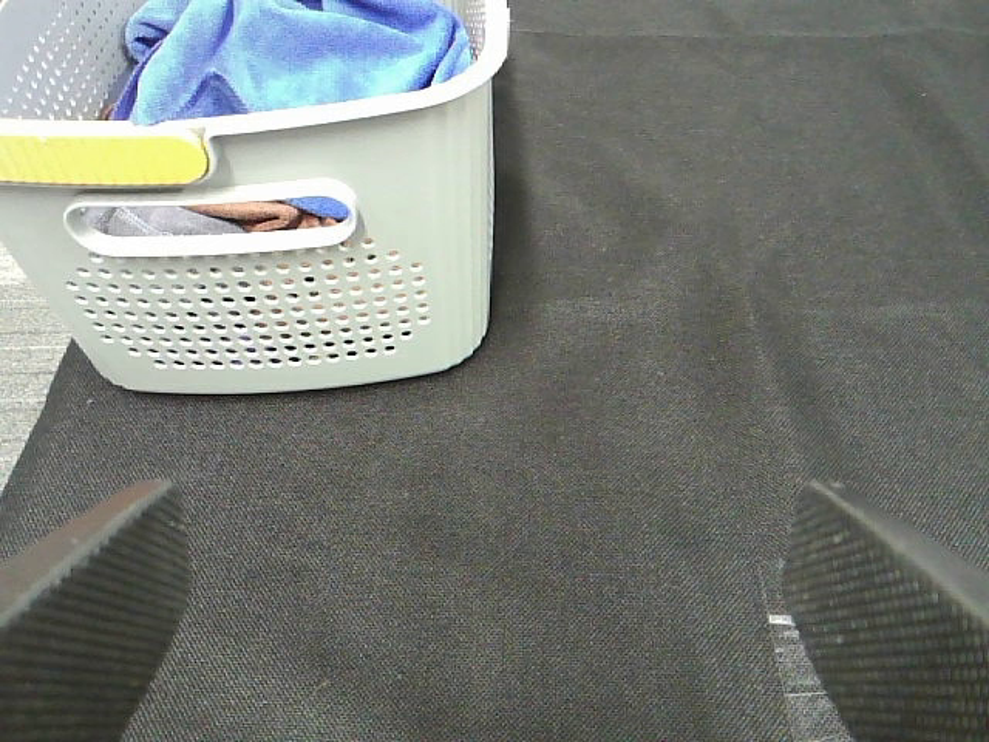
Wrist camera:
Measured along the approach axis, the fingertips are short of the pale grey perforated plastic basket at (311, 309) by 26 cm.
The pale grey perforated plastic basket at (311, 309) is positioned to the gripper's left.
